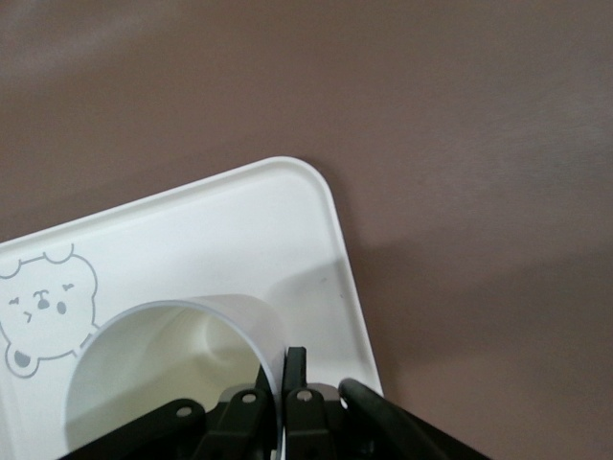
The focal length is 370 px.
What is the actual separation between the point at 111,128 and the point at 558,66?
286 mm

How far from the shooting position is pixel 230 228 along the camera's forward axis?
0.800 feet

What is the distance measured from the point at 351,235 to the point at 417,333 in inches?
2.77

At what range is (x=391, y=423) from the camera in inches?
4.00

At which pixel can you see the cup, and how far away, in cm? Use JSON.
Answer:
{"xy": [162, 374], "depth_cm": 18.2}

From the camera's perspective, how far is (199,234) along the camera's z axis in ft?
0.82

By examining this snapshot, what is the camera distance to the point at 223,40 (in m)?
0.24

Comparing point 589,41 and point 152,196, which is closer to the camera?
point 589,41

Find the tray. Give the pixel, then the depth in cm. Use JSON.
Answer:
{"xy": [287, 220], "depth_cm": 23.4}

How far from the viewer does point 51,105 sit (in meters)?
0.27

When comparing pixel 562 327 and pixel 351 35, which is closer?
pixel 562 327

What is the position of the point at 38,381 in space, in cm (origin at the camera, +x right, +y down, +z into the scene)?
(-20.9, 11.7, 28.5)

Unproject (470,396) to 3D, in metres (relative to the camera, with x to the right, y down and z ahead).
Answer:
(0.095, 0.096, 0.215)

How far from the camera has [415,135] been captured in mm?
219

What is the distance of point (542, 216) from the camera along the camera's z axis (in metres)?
0.20

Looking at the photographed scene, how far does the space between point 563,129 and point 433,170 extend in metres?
0.07

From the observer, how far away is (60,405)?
0.921 ft

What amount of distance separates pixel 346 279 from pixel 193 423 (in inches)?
5.31
